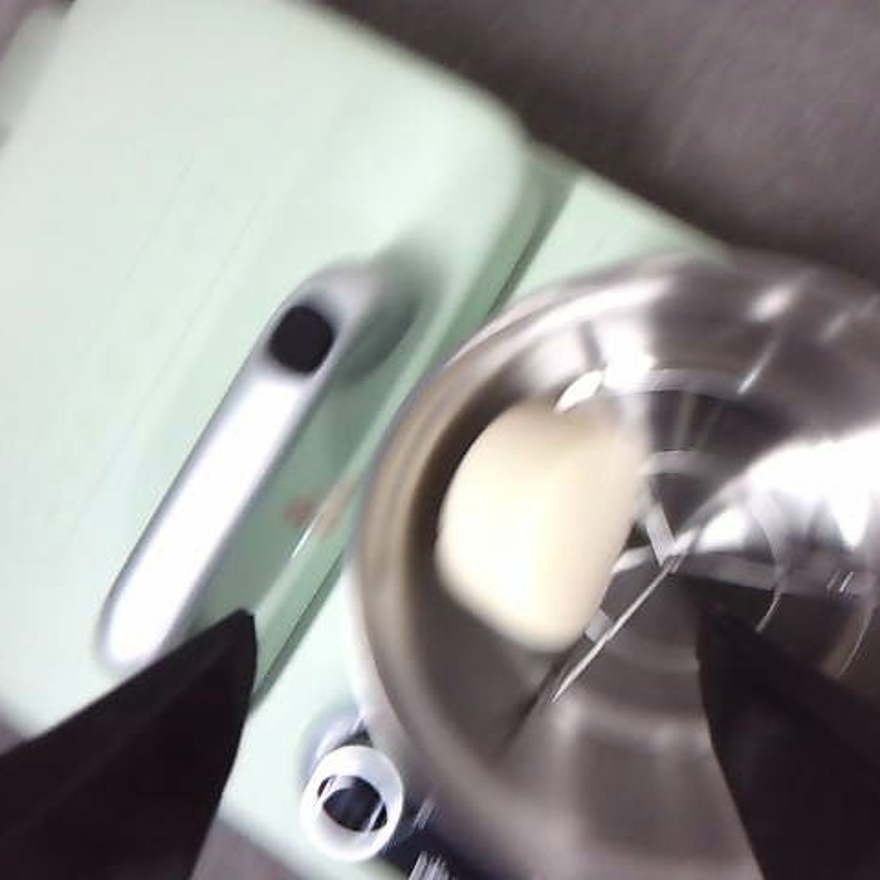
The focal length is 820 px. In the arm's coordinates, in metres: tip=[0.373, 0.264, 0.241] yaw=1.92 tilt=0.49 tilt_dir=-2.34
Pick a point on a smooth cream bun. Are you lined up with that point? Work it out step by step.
Smooth cream bun: pixel (536, 523)
Spot straight below the gripper: (551, 579)
Gap right in the image ≈ -0.003 m
Gap up in the image ≈ 0.014 m
Image right, in the arm's axes = (cos(yaw), sin(yaw)) = (cos(1.92), sin(1.92)) = (-0.342, 0.940)
Image up, in the arm's axes = (-sin(yaw), cos(yaw)) = (-0.940, -0.342)
Move = gap right × image right + gap up × image up = -0.003 × (-0.342, 0.940) + 0.014 × (-0.940, -0.342) = (-0.012, -0.008) m
Goal = tip + move = (0.373, 0.264) + (-0.012, -0.008) = (0.361, 0.256) m
Distance to move = √((-0.012)² + (-0.008)²) = 0.014 m
Lined up (within 0.02 m)? 0.014 < 0.02, so yes
